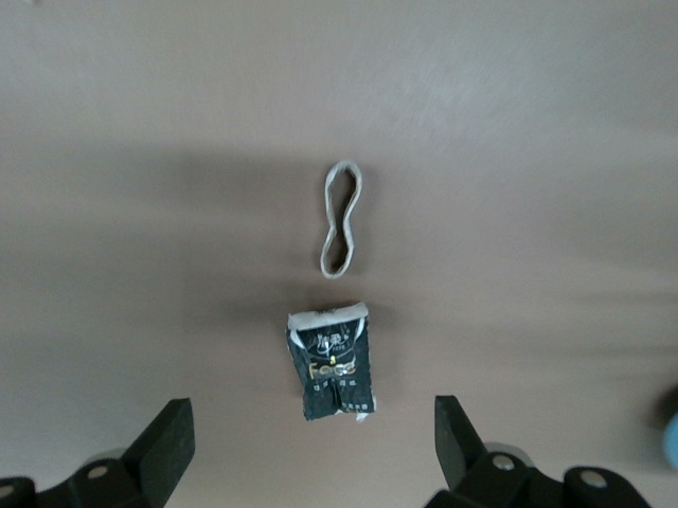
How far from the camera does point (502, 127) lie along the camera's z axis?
0.25 m

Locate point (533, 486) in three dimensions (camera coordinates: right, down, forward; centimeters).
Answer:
(4.7, 5.6, 9.9)

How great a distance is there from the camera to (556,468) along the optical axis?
1.038 ft

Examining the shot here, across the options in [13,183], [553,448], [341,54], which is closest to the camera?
[341,54]

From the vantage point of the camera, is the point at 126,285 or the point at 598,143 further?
the point at 126,285

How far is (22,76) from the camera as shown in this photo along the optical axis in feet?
0.82

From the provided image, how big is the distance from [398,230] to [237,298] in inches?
4.76

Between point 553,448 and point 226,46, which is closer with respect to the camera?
point 226,46

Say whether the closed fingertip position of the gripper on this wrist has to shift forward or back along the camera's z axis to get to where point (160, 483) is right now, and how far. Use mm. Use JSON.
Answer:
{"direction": "back", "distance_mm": 42}

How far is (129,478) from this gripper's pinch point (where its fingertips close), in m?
0.07

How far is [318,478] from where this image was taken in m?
0.33

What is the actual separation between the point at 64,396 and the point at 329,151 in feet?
0.91

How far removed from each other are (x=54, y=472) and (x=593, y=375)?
17.03 inches

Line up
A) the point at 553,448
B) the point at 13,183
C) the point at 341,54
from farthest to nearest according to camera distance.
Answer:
1. the point at 553,448
2. the point at 13,183
3. the point at 341,54

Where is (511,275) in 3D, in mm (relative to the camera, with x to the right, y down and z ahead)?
(113, 13, 274)

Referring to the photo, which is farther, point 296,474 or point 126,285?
point 296,474

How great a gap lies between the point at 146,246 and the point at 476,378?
0.821 feet

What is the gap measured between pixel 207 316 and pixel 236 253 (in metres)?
0.05

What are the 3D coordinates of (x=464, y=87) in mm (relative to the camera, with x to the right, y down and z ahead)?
(73, -100, 242)

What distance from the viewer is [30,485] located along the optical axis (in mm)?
102

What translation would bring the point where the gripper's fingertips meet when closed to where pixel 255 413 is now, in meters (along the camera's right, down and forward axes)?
(-0.055, 0.061, 0.149)

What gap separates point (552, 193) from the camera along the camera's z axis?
0.26 metres

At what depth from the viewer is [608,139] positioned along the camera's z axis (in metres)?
0.25

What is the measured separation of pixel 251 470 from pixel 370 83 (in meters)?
0.30

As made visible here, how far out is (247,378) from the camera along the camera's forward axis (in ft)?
1.00

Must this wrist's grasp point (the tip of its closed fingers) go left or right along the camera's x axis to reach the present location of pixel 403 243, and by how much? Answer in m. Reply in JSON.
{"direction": "right", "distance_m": 0.051}

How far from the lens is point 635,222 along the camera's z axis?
260 mm
